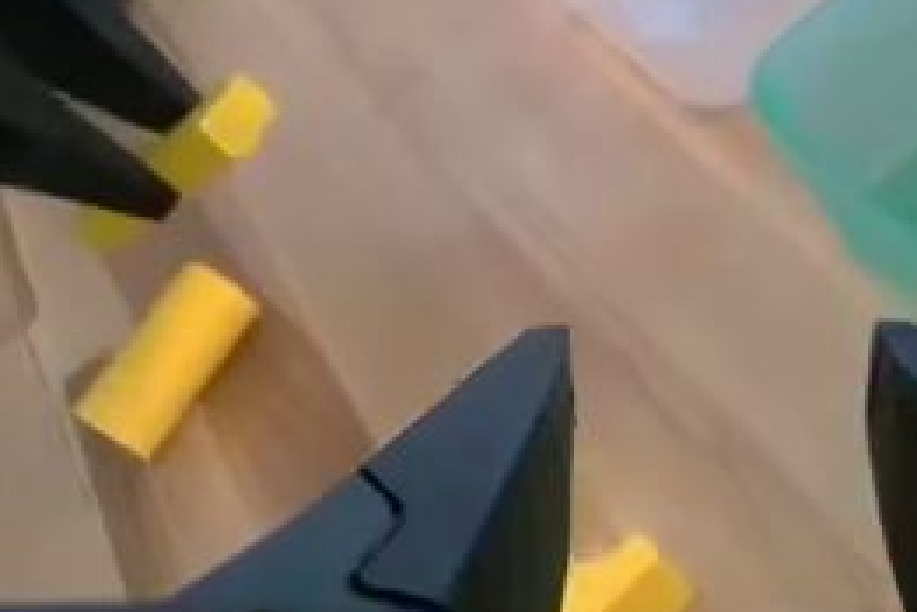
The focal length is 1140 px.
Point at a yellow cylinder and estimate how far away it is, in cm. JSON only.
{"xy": [162, 368], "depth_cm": 36.6}
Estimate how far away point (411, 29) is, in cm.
46.3
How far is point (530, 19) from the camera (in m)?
0.440
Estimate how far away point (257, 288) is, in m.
0.404
